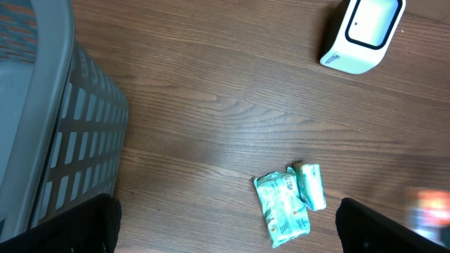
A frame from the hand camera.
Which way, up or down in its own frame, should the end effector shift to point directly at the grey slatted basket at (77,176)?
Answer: In the end effector's frame, pointing straight at the grey slatted basket at (77,176) requires the gripper to move down.
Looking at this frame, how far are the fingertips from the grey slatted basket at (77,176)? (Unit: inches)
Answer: The grey slatted basket at (77,176) is located 6.8 inches from the end effector's fingertips.
